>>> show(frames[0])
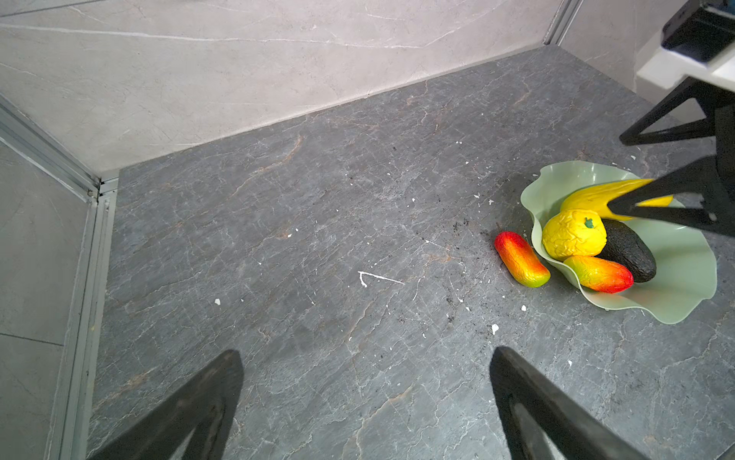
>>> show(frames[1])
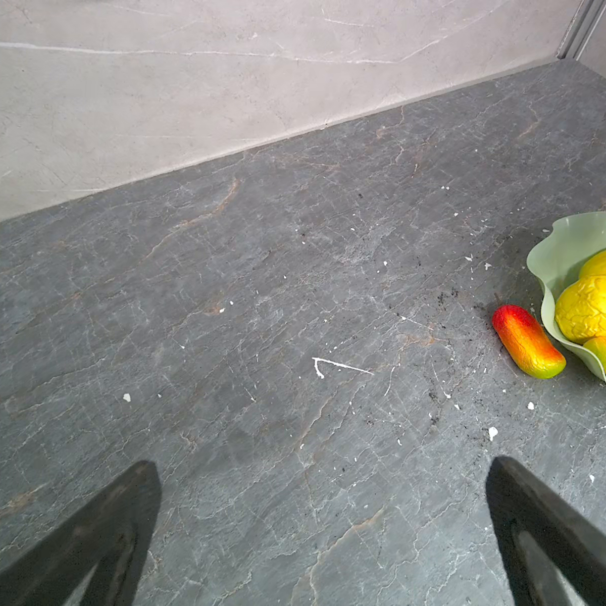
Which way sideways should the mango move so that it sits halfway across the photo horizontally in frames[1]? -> left
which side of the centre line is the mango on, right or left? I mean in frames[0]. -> right
